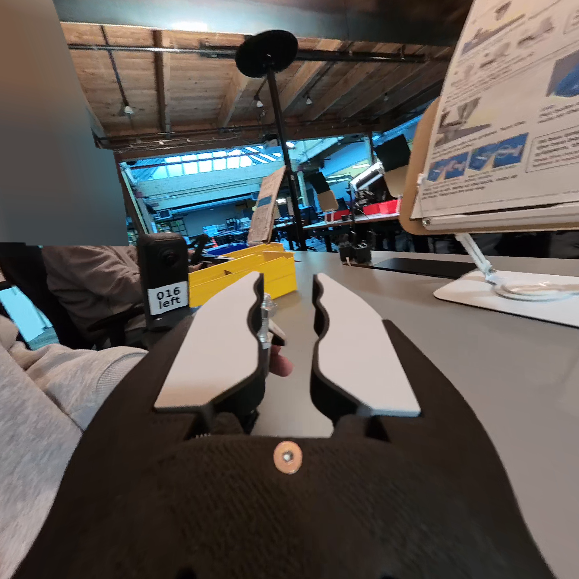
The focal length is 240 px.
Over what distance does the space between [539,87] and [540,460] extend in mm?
402

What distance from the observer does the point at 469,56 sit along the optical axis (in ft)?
1.25

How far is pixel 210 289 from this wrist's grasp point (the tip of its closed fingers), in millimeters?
427

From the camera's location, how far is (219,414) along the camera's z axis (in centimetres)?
6.5

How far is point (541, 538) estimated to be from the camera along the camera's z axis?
0.447 feet

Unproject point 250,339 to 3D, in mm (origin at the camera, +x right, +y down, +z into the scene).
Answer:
(-14, 17, 84)

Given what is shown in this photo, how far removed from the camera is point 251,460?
1.96 inches

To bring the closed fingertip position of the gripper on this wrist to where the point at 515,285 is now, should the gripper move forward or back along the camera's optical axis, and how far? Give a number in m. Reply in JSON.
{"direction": "forward", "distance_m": 0.247}

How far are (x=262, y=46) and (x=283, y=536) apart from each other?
6.853ft

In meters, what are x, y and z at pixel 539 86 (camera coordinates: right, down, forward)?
(0.302, -0.245, 0.293)

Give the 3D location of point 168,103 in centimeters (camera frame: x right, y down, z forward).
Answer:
(-204.8, -314.2, 409.8)

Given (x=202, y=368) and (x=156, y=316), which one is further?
(x=156, y=316)

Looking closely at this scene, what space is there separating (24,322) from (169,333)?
4.58 meters

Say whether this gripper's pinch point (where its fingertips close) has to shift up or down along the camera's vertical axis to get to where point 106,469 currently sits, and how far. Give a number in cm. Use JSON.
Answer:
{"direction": "down", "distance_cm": 4.5}

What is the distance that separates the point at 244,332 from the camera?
87 millimetres

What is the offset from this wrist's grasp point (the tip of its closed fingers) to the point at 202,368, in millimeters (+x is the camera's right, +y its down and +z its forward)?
(-26, 31, -72)

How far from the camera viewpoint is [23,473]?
197 mm

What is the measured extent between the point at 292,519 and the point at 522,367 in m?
0.32

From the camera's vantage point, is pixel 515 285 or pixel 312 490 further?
pixel 515 285

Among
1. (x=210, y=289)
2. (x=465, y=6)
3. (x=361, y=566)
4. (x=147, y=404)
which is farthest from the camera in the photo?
(x=465, y=6)

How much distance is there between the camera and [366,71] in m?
4.70

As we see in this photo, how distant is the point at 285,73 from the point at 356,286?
18.365 feet

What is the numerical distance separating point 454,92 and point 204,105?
5.90m

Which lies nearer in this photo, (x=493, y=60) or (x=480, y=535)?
(x=480, y=535)

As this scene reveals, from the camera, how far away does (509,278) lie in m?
0.43

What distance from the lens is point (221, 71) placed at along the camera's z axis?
3.98 metres

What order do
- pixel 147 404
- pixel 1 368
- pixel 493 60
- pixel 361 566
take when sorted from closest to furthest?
pixel 361 566 < pixel 147 404 < pixel 1 368 < pixel 493 60
